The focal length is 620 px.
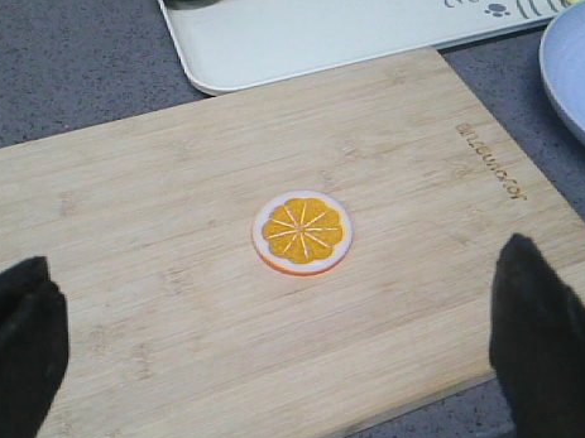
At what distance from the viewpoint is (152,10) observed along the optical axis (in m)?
0.517

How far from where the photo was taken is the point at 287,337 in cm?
31.7

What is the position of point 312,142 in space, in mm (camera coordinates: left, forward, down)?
(-13, 401, -50)

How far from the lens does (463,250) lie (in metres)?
0.349

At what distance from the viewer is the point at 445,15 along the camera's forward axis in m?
0.508

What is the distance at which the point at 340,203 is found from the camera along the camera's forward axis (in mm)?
369

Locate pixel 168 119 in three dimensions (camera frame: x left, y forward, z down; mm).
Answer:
(83, 413, -67)

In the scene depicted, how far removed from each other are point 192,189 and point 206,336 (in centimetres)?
9.7

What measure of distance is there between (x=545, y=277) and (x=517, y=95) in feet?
1.300

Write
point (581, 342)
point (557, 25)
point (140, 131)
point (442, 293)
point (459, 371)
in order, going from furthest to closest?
point (557, 25) → point (140, 131) → point (442, 293) → point (459, 371) → point (581, 342)

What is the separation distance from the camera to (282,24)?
0.501 metres

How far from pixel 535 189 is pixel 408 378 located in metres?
0.149

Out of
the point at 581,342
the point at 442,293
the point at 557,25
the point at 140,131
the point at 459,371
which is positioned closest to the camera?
the point at 581,342

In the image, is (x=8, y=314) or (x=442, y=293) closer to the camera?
(x=8, y=314)

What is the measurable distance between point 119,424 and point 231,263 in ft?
0.319

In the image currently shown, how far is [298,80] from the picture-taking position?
438 mm

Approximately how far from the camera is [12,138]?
0.424 metres

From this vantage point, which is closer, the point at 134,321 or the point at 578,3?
the point at 134,321

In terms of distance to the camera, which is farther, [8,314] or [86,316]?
[86,316]

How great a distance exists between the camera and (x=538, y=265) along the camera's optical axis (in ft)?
0.310

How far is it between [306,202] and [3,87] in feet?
0.837

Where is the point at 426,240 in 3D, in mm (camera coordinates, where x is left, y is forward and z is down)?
(-76, 353, 12)

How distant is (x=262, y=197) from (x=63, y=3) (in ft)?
0.955
